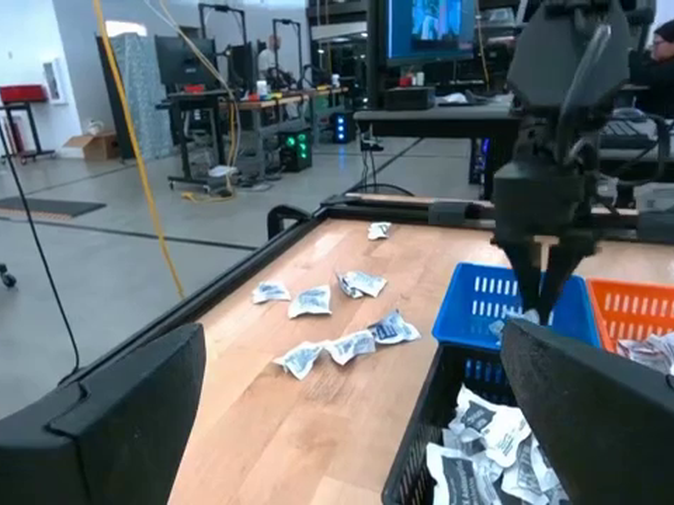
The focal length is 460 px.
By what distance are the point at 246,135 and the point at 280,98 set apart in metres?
0.43

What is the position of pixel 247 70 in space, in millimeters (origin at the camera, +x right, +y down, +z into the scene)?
(-742, -1504, 3725)

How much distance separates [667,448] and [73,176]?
488.8cm

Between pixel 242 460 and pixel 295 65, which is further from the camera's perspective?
pixel 295 65

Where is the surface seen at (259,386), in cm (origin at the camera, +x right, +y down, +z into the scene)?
(-6.9, 11.7, 39.2)

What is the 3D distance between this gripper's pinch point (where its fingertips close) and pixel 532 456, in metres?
0.22

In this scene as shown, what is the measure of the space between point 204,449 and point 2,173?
5079 millimetres

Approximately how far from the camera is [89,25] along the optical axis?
4.34 metres

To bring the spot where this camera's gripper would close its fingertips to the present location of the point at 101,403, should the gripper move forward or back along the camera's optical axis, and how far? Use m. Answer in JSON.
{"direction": "back", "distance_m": 0.045}

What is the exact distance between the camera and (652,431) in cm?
6.7

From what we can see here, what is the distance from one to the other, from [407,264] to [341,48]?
161.42 inches

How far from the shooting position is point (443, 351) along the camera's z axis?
0.34 metres

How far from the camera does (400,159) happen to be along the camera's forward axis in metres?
4.08

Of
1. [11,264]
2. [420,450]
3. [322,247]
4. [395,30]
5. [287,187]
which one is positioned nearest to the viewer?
[420,450]

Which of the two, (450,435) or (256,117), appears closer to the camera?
(450,435)

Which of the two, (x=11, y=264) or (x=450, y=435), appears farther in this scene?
(x=11, y=264)

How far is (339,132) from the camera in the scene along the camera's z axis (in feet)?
15.03

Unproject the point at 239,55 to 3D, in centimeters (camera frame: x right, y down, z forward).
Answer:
(-80.4, -161.8, 368.9)

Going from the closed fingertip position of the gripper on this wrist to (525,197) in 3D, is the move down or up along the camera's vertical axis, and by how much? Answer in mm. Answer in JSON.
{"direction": "up", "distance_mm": 57}

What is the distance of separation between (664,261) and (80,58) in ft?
16.71

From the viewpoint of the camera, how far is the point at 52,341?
1745mm

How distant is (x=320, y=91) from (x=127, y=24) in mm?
1945

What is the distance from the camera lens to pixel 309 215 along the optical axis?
31.42 inches

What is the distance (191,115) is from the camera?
158.95 inches

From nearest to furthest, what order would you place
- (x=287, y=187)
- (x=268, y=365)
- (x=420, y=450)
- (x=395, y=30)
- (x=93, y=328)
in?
1. (x=420, y=450)
2. (x=268, y=365)
3. (x=395, y=30)
4. (x=93, y=328)
5. (x=287, y=187)

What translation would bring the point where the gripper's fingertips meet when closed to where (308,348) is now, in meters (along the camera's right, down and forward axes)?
(-0.032, 0.073, 0.329)

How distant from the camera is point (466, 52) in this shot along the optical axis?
1.17 m
